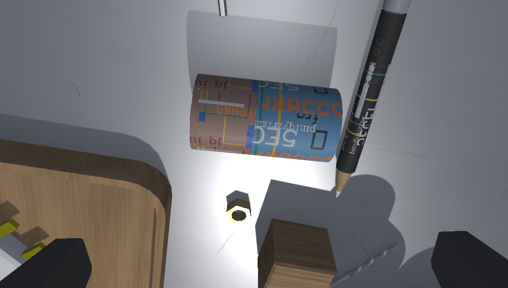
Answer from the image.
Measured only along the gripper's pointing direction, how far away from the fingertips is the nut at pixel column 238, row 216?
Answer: Something like 8.7 cm.
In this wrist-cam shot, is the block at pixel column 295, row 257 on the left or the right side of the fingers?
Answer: From what I can see, right.
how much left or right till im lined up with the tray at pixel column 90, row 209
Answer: Maybe 9.5 cm to the left.
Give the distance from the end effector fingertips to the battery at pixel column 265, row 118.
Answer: The gap is 5.7 cm.
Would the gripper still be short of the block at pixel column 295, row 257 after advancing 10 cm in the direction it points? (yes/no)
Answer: no
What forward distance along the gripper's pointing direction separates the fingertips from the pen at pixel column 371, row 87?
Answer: Still 7.6 cm.
